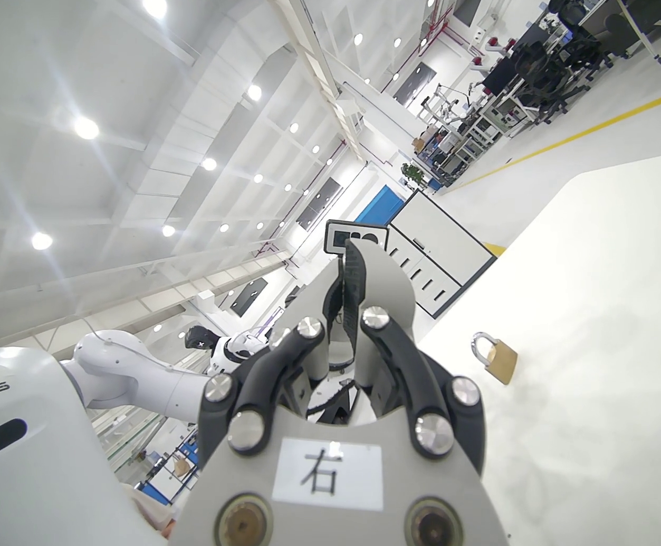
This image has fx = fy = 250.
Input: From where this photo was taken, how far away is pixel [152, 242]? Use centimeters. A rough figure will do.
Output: 416 cm
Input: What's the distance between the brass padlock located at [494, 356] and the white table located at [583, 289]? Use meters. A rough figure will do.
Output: 0.14 m
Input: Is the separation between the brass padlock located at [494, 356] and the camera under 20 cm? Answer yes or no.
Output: no
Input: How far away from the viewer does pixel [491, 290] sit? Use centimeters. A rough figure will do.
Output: 47 cm
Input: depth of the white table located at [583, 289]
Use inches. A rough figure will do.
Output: 12 in
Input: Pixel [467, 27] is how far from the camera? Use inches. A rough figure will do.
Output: 211 in
